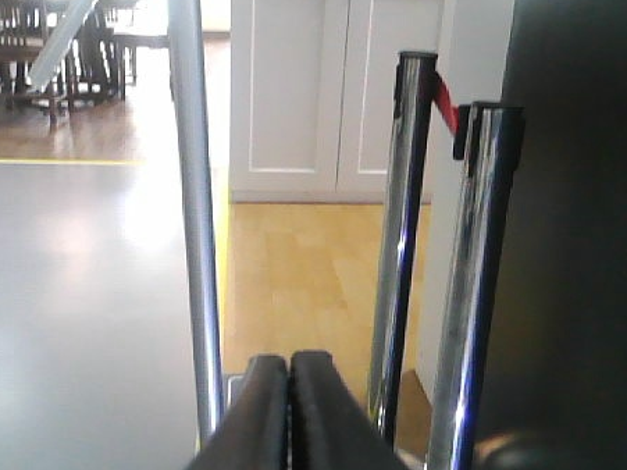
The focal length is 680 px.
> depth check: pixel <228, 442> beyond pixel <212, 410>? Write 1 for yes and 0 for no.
0
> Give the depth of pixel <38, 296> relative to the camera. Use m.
Approx. 2.10 m
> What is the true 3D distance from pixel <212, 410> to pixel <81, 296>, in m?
Approx. 1.66 m
